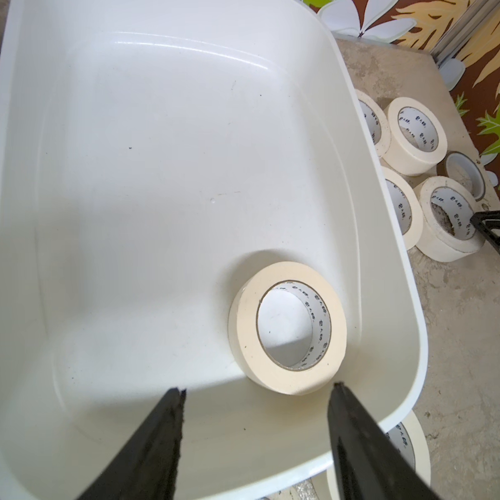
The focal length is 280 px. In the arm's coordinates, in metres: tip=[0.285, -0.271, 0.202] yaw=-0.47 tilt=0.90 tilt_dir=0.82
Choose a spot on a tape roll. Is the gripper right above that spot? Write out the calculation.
Tape roll: pixel (294, 278)
Spot straight below the gripper: (196, 381)
Gap right in the picture ~ 0.087 m
Gap up in the picture ~ 0.089 m
Picture right, in the arm's axes = (cos(yaw), sin(yaw)) = (cos(-0.47), sin(-0.47)) = (0.892, -0.453)
Picture up, in the arm's axes = (-sin(yaw), cos(yaw)) = (0.453, 0.892)
Move = gap right * picture right + gap up * picture up = 0.087 * (0.892, -0.453) + 0.089 * (0.453, 0.892) = (0.118, 0.040) m
New position = tip + move = (0.285, -0.271) + (0.118, 0.040) = (0.403, -0.231) m
Distance to move = sqrt(0.118**2 + 0.040**2) = 0.125 m
Lined up (within 0.02 m)? 0.125 >= 0.02, so no
